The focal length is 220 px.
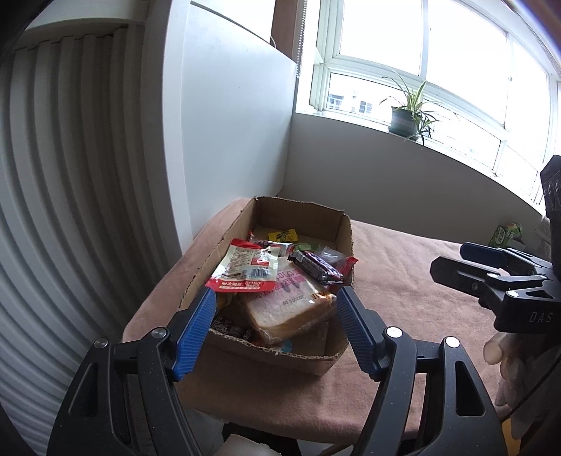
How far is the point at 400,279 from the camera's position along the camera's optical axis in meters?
0.316

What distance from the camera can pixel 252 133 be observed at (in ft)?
1.499

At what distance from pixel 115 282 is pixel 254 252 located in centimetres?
28.3

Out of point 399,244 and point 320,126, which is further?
point 320,126

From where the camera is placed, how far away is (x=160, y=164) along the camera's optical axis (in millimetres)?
221

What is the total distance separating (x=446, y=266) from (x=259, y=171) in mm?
529

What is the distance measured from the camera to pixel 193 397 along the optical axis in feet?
0.519

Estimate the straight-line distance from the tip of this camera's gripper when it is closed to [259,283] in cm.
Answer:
9.9

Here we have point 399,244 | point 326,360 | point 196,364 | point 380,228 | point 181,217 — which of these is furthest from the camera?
point 380,228

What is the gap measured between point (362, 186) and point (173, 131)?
74.0cm

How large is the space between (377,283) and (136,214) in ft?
1.311

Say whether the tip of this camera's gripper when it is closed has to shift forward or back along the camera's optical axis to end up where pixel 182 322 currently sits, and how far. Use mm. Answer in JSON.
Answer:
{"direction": "back", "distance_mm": 50}

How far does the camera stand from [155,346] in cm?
6.3

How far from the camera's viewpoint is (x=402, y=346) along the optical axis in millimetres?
62

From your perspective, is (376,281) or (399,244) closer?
(376,281)

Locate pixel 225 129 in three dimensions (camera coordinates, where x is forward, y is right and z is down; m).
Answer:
(0.346, -0.089, -0.184)

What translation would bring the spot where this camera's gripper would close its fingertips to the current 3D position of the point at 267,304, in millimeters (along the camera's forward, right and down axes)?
(73, -9, 35)

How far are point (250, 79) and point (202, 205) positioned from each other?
277mm

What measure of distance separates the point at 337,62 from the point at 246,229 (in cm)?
141.0

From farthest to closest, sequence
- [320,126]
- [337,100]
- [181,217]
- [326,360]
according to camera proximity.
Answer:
1. [337,100]
2. [320,126]
3. [181,217]
4. [326,360]

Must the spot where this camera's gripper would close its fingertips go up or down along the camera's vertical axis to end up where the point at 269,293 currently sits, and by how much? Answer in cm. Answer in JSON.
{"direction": "down", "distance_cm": 2.6}

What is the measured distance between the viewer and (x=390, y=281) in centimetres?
31.1

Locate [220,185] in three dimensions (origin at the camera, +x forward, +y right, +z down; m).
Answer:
(0.391, -0.104, -0.089)

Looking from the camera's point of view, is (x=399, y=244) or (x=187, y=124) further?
(x=399, y=244)

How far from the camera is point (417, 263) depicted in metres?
0.350

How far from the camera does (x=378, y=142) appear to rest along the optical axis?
68.2 centimetres

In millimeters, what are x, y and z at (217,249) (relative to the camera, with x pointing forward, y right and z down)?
(261, -73, 20)
